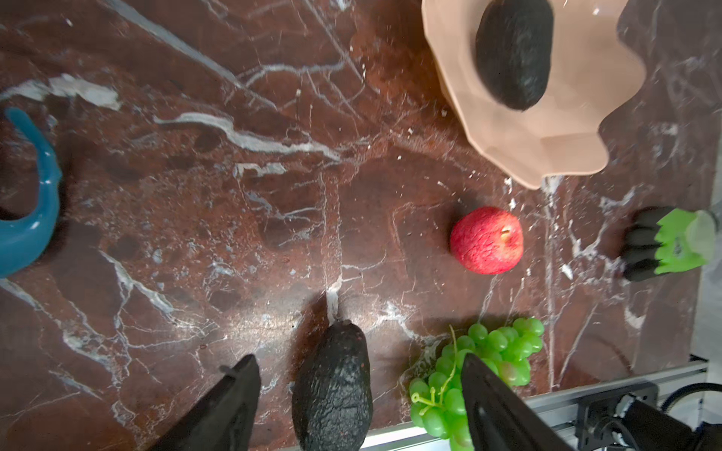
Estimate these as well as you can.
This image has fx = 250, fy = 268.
If you counted objects on each side of the photo's vertical midline, which side's count, right or left, would include the red apple?
1: left
2: right
-> 2
Drag the red apple horizontally toward the nearest side edge of the frame. Which of its sides is at the back, right or left?
1: left
2: right
-> 1
If you kept only the pixel columns with index below width / 2, would the part of the fruit bowl near [542, 141] still be visible?
1: no
2: yes
-> 1
